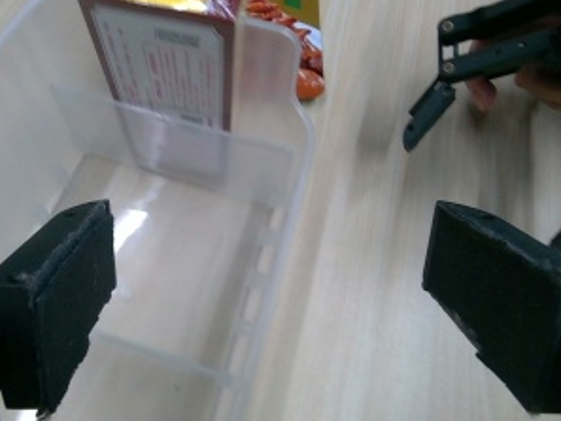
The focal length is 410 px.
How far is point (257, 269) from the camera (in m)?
0.22
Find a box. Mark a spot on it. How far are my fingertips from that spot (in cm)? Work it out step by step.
Where the fingertips would meet: at (269, 225), depth ≈ 11.4 cm
Box: at (159, 16), depth ≈ 15.1 cm
Forward = object depth - fingertip depth = 15.1 - 11.4 = 3.7 cm
Right of the fingertips ≈ -3.7 cm
Down from the fingertips ≈ -7.5 cm
Total distance = √(forward² + right² + down²) = √(3.7² + (-3.7)² + (-7.5)²) = 9.1 cm
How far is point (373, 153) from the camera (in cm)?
27.1
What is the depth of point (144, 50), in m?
0.17
